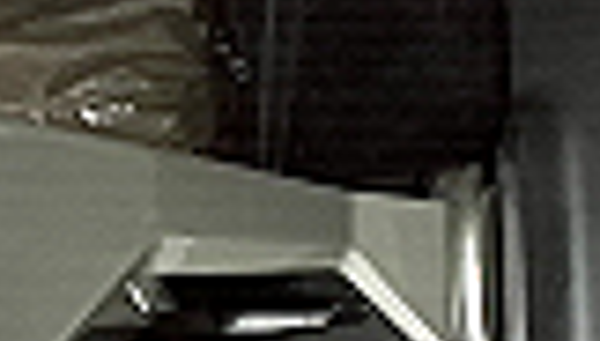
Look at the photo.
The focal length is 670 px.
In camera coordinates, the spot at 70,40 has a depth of 14.3in.
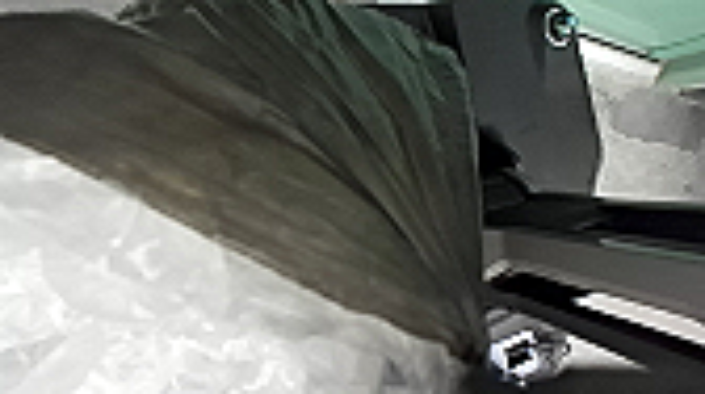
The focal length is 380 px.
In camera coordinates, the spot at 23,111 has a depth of 5.1in.
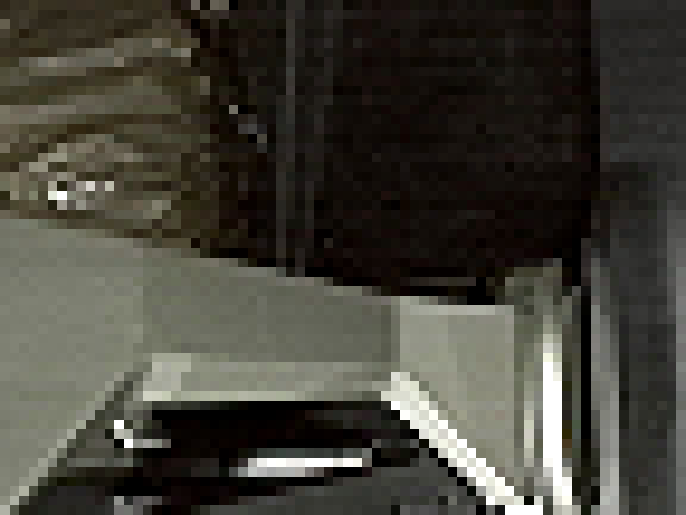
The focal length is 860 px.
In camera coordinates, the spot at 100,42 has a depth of 14.4in.
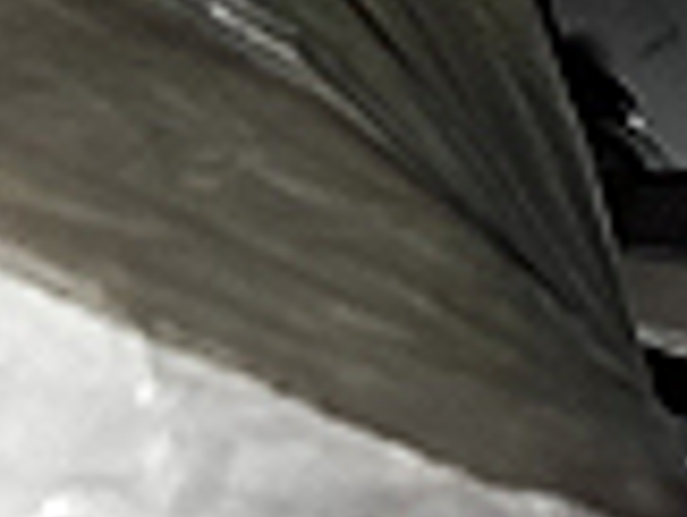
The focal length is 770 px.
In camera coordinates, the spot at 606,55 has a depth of 19.1in.
